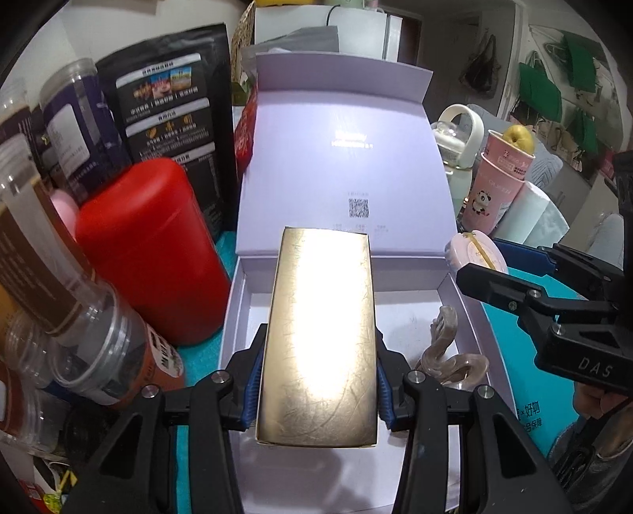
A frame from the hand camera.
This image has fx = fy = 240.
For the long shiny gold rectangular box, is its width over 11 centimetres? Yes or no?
No

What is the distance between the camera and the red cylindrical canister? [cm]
Around 13.1 centimetres

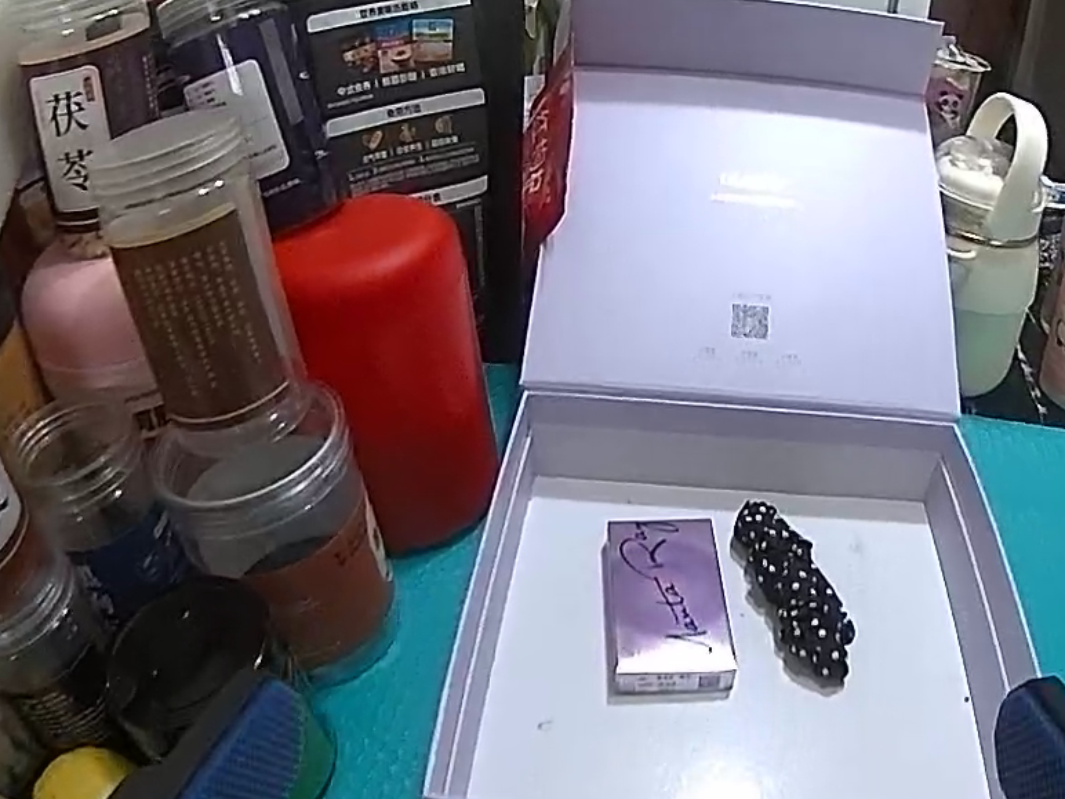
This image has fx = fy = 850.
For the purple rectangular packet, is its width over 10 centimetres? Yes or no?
No

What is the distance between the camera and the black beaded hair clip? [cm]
Around 36.7 centimetres

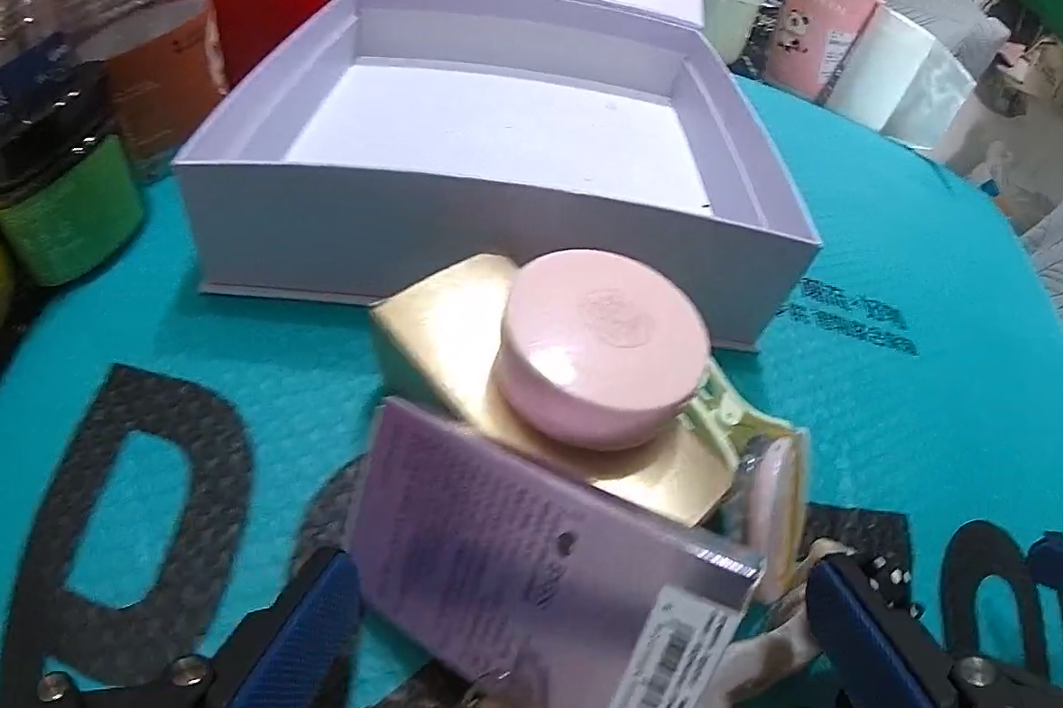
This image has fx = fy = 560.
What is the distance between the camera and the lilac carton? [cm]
Around 10.4 centimetres

